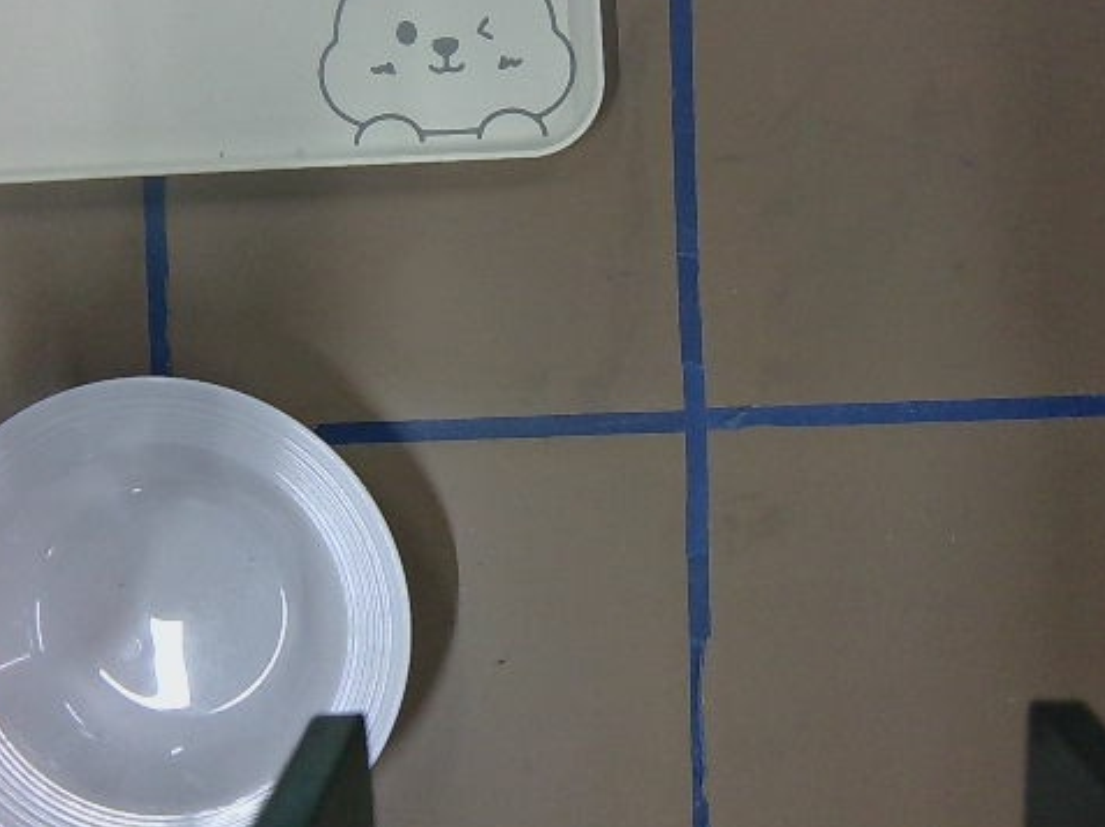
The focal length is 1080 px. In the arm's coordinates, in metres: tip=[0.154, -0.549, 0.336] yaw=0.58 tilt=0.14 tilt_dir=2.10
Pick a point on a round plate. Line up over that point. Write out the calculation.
Round plate: pixel (167, 575)
Going straight down, the gripper lands at: (636, 490)
Offset right in the picture ≈ -0.215 m
Offset up in the picture ≈ -0.034 m
Picture right, in the arm's axes = (cos(yaw), sin(yaw)) = (cos(0.58), sin(0.58)) = (0.836, 0.548)
Picture up, in the arm's axes = (-sin(yaw), cos(yaw)) = (-0.548, 0.836)
Move = offset right × picture right + offset up × picture up = -0.215 × (0.836, 0.548) + (-0.034) × (-0.548, 0.836) = (-0.161, -0.146) m
Target = tip + move = (0.154, -0.549) + (-0.161, -0.146) = (-0.007, -0.695) m
Length of the move = √((-0.161)² + (-0.146)²) = 0.217 m
Lined up before moving (within 0.02 m)? 0.217 ≥ 0.02, so no
